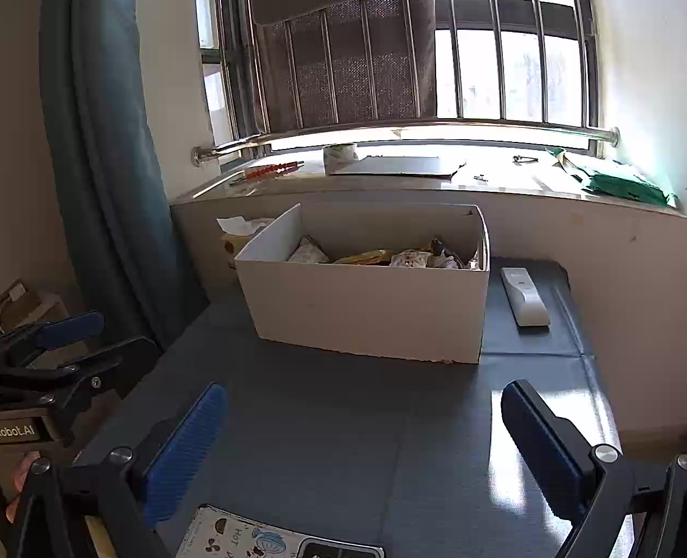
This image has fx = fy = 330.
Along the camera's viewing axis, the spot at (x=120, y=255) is 67 centimeters out.
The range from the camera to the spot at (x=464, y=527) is 19 centimeters.
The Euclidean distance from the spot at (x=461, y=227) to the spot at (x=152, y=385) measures 49 centimeters.
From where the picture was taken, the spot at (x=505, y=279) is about 46 centimeters away.
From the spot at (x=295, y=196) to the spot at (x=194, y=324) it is 31 centimeters.
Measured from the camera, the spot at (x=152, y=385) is 37 centimeters away.
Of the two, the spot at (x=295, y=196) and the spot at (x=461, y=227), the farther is the spot at (x=295, y=196).
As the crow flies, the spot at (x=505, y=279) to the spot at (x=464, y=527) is 37 centimeters.
